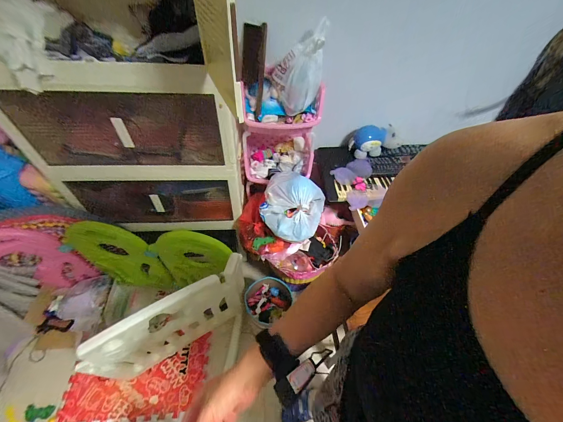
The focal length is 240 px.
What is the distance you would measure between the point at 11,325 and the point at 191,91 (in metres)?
1.287

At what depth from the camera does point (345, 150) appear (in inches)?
51.75

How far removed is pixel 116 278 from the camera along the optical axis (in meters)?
1.351

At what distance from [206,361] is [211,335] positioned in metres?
0.120

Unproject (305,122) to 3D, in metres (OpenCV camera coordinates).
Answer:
(0.097, -0.354, 0.980)

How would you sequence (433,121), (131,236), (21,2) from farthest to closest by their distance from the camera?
(433,121) > (131,236) > (21,2)

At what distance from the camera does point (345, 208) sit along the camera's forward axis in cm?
135.8

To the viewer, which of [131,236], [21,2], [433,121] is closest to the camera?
[21,2]

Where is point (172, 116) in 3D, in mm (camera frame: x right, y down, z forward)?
(-375, -326, 843)

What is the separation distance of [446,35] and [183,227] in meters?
1.484

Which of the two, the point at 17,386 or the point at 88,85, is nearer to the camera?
the point at 88,85

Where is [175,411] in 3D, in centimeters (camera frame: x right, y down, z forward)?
(-45.8, 86.7, 105.8)

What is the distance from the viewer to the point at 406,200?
0.289 metres

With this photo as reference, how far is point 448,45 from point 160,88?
122.6 centimetres

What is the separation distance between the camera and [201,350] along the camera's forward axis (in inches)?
49.47

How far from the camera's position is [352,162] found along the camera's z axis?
134.8 centimetres

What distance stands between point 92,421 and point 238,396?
1172 millimetres

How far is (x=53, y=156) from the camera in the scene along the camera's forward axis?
0.887 meters

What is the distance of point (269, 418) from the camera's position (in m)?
1.103

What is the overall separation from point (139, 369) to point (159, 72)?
3.698 feet

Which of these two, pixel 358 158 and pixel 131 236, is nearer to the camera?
pixel 131 236

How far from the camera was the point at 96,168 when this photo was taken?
95.1 centimetres

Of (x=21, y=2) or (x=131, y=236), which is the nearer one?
(x=21, y=2)
